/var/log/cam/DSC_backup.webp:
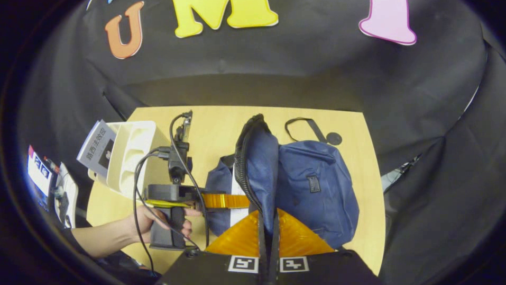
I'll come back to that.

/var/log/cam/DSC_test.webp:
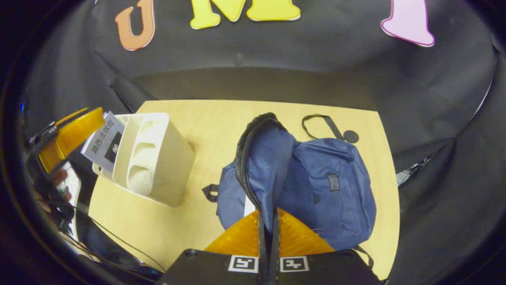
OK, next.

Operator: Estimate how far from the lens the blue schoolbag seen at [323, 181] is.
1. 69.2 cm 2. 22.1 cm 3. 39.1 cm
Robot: 3
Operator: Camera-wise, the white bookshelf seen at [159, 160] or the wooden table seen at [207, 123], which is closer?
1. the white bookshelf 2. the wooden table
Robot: 1
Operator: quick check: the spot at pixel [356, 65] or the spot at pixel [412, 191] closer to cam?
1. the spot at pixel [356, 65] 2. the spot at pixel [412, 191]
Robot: 1
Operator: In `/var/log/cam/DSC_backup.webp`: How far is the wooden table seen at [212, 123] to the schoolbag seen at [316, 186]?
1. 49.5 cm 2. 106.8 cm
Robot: 1
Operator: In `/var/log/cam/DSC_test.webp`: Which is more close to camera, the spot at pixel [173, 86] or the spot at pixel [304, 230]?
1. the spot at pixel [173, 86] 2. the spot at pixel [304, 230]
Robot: 2
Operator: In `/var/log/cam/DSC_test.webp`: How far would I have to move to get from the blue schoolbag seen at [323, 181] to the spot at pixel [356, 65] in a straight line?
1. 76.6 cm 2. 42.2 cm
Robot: 2
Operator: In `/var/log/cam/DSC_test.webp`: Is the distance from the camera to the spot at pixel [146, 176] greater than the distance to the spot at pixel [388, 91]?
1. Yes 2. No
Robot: 2
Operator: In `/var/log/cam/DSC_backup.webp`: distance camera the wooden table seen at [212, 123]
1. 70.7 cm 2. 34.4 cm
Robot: 1
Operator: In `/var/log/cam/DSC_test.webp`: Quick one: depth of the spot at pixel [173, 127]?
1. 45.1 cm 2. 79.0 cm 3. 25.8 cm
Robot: 1
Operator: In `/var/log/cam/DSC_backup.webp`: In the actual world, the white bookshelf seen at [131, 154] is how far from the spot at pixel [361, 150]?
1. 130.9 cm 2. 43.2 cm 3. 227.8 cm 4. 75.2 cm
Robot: 4
